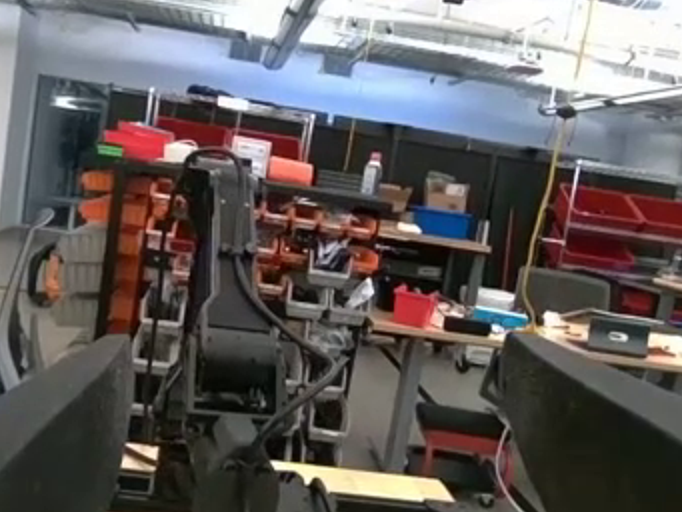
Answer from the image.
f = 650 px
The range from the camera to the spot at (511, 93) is 522 cm.
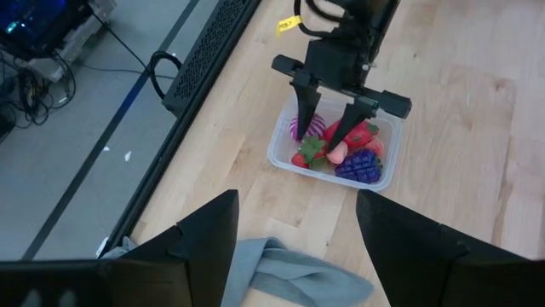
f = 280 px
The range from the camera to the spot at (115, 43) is 195 cm.
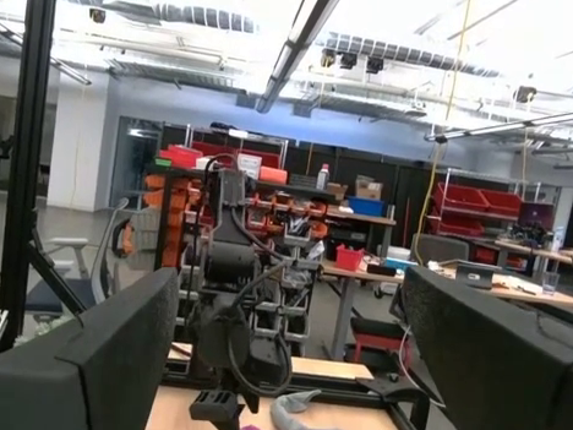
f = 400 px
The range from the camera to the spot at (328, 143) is 502 cm.
